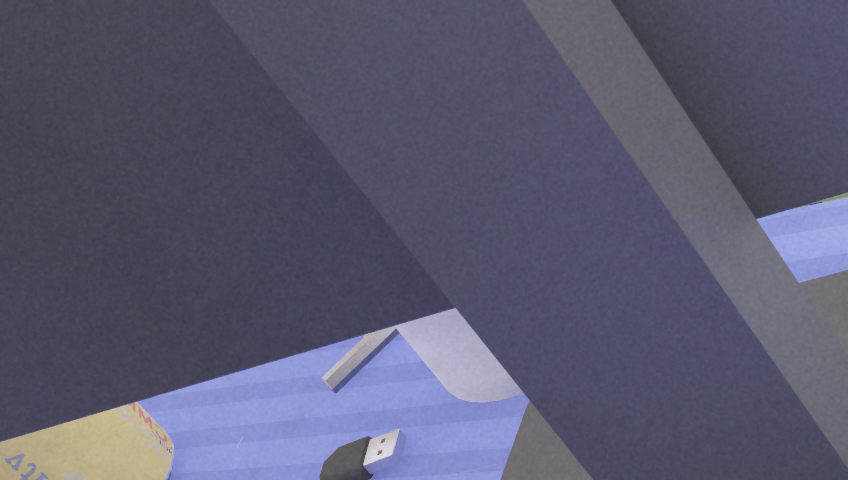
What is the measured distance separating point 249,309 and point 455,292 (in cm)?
8.2

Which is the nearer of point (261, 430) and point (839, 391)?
point (839, 391)

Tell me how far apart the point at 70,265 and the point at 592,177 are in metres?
0.161

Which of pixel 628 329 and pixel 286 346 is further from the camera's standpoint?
pixel 286 346

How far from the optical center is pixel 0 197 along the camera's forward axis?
401 mm

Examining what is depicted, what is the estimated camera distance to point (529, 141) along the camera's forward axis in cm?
30.2

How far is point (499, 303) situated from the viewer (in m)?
0.333

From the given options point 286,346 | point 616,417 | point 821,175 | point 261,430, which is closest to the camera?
point 821,175

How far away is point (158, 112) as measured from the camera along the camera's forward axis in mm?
365

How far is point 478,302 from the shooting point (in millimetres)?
335

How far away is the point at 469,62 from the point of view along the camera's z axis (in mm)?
294

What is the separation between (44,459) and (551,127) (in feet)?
1.078

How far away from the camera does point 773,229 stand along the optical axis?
50.3 cm

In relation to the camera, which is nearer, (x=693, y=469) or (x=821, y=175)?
(x=821, y=175)

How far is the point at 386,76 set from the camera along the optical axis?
302 millimetres

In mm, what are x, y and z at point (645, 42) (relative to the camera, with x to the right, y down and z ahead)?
(42, -37, 312)

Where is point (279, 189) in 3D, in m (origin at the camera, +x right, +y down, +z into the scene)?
(-0.032, -0.011, 0.369)

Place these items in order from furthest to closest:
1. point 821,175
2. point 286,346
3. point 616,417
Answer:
point 286,346
point 616,417
point 821,175

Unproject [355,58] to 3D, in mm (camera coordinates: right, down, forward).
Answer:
(-12, -33, 301)

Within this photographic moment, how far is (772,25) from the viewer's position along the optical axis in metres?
0.301

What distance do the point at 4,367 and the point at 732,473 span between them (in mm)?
207

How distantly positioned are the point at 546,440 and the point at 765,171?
0.168 meters

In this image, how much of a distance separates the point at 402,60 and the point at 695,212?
0.062m
